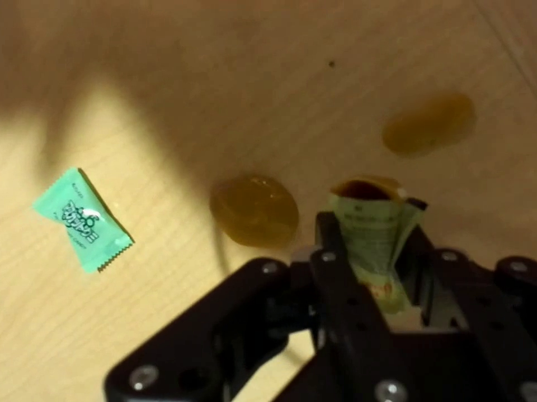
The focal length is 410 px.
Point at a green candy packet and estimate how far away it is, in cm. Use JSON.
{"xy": [83, 221], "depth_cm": 24.0}
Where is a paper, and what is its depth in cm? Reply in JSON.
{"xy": [371, 246], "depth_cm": 15.1}
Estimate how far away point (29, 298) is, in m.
0.282
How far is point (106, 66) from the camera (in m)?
0.230
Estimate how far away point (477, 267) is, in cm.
12.4
